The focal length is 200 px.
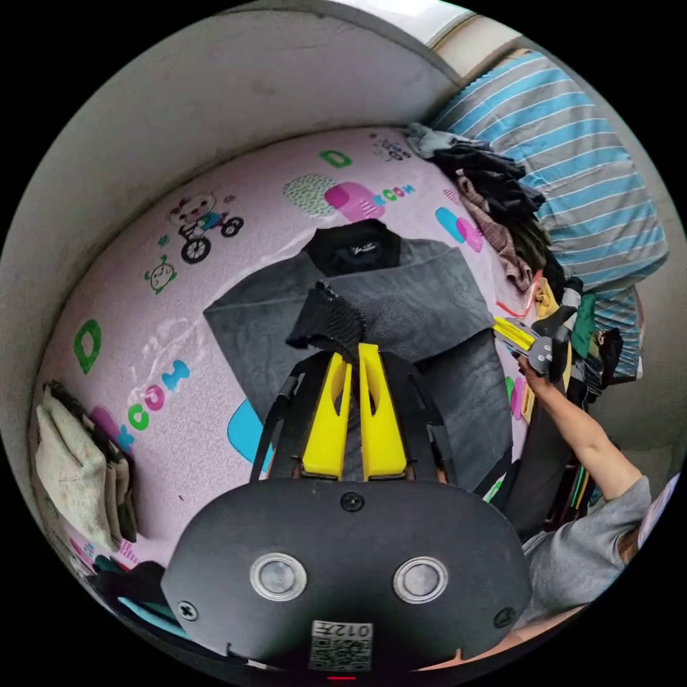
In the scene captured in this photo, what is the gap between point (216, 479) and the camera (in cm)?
21.6

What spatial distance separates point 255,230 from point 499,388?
621 mm

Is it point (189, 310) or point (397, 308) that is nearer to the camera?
point (189, 310)

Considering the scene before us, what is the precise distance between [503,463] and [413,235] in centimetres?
64.3

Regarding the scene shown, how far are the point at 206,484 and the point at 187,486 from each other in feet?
0.11

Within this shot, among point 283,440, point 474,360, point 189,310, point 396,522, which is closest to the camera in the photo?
point 396,522

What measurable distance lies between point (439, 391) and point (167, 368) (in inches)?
17.52

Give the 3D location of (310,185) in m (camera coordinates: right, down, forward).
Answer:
(-0.071, -0.336, 0.331)

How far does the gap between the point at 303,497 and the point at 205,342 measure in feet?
0.89

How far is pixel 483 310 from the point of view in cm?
39.6

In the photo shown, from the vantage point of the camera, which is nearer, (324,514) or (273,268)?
(324,514)

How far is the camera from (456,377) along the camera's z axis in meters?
0.36

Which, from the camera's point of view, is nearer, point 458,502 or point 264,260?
point 458,502

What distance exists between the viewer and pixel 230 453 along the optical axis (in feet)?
0.76

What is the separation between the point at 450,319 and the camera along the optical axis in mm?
350

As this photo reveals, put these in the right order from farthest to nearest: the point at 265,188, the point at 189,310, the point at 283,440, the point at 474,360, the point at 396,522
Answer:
1. the point at 474,360
2. the point at 265,188
3. the point at 189,310
4. the point at 283,440
5. the point at 396,522

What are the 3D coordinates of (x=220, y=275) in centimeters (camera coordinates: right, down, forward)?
(-18.8, -11.0, 25.7)

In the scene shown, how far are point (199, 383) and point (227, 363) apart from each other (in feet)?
0.19

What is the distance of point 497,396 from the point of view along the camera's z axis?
403mm

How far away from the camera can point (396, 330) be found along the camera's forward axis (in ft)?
1.02

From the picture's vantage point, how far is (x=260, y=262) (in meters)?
0.28

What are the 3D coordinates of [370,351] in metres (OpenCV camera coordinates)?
(0.014, 0.001, 0.114)

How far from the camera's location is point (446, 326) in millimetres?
343
